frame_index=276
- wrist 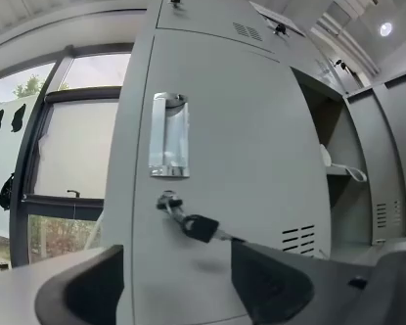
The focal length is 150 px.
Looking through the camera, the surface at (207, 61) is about 21.2 centimeters away.
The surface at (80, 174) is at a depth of 70.1 centimeters.
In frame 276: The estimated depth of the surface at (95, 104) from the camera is 86.4 centimeters.
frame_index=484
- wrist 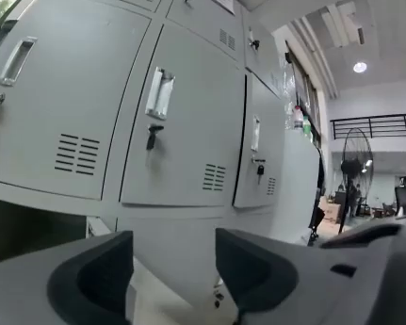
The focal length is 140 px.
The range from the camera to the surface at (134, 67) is 22.0 centimeters.
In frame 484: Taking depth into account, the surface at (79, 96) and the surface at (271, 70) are 70.3 centimeters apart.
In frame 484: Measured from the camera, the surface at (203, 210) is 32.3 centimeters away.
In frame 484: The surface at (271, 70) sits 55.2 centimeters from the camera.
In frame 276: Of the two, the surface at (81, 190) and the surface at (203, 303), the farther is the surface at (81, 190).
